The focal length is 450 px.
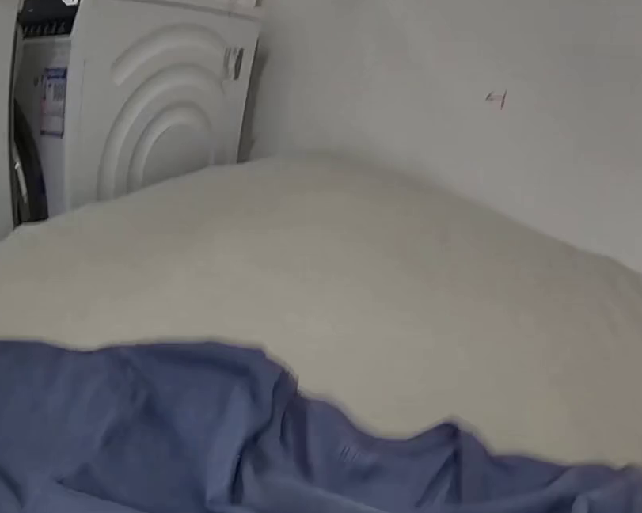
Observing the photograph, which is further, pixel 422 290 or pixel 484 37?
pixel 484 37

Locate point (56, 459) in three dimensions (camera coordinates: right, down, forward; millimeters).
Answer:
(-172, 113, 235)

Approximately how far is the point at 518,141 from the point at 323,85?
20.34 inches

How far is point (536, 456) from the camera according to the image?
0.930ft

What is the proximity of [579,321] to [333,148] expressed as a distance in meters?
0.827

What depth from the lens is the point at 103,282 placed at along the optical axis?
0.428 metres

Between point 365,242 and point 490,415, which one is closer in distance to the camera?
point 490,415

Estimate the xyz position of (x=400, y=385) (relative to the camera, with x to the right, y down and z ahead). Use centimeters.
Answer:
(6.4, 10.5, 35.4)

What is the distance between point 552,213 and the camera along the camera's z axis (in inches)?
39.46

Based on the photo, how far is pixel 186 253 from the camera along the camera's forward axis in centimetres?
50.9

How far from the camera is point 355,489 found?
0.246m

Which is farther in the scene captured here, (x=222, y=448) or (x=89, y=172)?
(x=89, y=172)

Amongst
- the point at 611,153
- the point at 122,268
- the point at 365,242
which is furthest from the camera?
the point at 611,153

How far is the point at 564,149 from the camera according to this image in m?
0.950

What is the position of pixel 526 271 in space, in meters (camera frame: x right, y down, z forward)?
(0.317, 0.018, 0.647)

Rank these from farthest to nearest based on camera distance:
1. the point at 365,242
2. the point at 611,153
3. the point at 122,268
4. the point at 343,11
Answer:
1. the point at 343,11
2. the point at 611,153
3. the point at 365,242
4. the point at 122,268

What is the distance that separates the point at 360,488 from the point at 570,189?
0.973 m

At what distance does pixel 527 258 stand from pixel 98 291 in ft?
2.105

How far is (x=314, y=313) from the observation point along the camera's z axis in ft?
1.428

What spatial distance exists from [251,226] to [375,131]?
630 mm

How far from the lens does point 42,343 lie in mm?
325

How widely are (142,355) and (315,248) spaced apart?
29.6cm

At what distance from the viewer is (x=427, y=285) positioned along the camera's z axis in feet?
1.733
